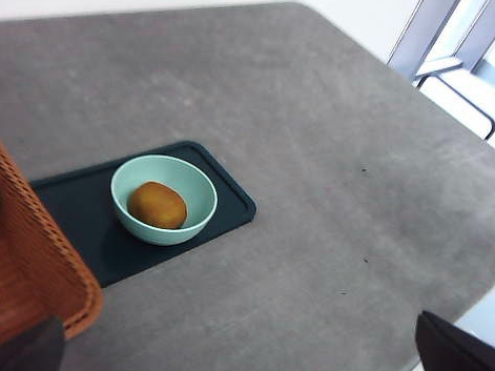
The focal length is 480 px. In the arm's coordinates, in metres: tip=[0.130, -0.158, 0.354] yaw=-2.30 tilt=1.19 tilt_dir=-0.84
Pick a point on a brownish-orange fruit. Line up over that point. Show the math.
Brownish-orange fruit: pixel (158, 205)
Going straight down, the gripper lands: below the image
Offset right in the image ≈ -0.024 m
Offset up in the image ≈ 0.330 m
Image right, in the arm's axes = (cos(yaw), sin(yaw)) = (cos(-2.30), sin(-2.30)) = (-0.666, -0.746)
Image up, in the arm's axes = (-sin(yaw), cos(yaw)) = (0.746, -0.666)
Move = offset right * image right + offset up * image up = -0.024 * (-0.666, -0.746) + 0.330 * (0.746, -0.666) = (0.262, -0.202) m
New position = tip + move = (0.130, -0.158) + (0.262, -0.202) = (0.392, -0.360) m
Length of the move = sqrt(0.262^2 + (-0.202)^2) = 0.331 m
Lined up before the move (within 0.02 m)? 0.331 >= 0.02, so no
